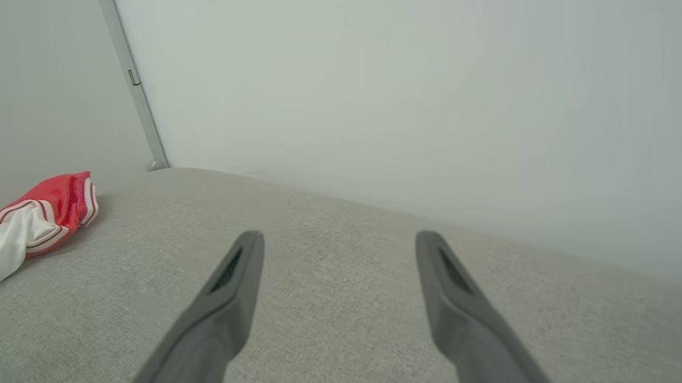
Distance from the spot at pixel x=25, y=59 to the spot at pixel x=189, y=66, in cm? Number only.
30.2
Give me the depth of the spot at pixel x=118, y=354. [cm] Number only.
27.7
Distance from the spot at pixel x=487, y=216 to the spot at pixel x=118, y=354, in cm? Number only.
49.2
How far is the spot at pixel x=19, y=221 from me, looking through this camera, in cm? Number only.
39.8
What depth does the camera see the spot at pixel x=59, y=66 at, in cm? Number only.
76.6
Is the spot at pixel x=487, y=216 or is the spot at pixel x=189, y=66 the farther one from the camera?
spot at pixel x=189, y=66
